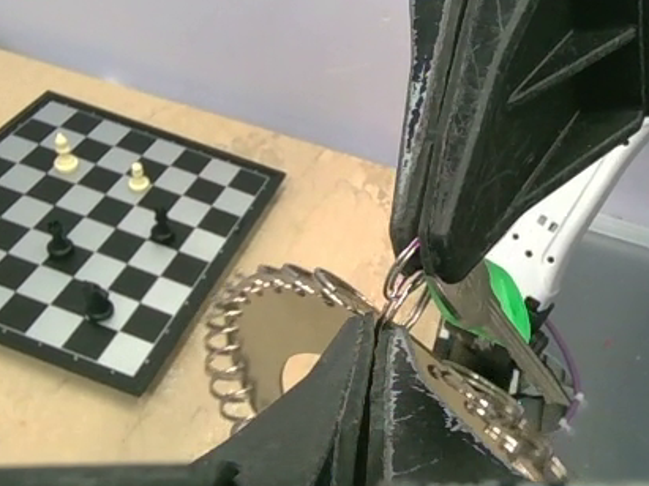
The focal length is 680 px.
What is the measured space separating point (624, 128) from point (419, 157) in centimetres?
6.2

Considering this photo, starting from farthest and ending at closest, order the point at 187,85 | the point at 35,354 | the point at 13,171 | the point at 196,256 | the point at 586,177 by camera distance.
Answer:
1. the point at 187,85
2. the point at 13,171
3. the point at 196,256
4. the point at 35,354
5. the point at 586,177

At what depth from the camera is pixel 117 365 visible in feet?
2.075

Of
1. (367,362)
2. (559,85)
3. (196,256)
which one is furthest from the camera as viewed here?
(196,256)

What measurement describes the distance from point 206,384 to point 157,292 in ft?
0.345

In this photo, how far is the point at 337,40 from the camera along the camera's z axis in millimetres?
806

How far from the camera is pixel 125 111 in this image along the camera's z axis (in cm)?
89.4

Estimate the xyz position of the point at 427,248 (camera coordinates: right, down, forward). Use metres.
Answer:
(0.020, 0.001, 0.128)

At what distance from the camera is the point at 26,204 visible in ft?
2.447

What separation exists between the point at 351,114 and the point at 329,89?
0.044 meters

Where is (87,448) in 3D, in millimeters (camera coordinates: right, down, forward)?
(-195, 172, 601)

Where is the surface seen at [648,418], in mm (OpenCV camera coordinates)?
(328, 179, 653)

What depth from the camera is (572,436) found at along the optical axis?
0.634 metres

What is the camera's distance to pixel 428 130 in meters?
0.131

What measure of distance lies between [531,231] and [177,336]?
34.1 cm

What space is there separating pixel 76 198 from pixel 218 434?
0.308 m

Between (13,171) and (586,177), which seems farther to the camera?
(13,171)

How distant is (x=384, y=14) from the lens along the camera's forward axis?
76.2 centimetres

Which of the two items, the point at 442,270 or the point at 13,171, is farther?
the point at 13,171

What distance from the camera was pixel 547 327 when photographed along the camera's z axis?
0.703m

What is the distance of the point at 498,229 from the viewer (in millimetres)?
139

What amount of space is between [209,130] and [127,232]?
0.683 ft

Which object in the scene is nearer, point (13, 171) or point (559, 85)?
point (559, 85)
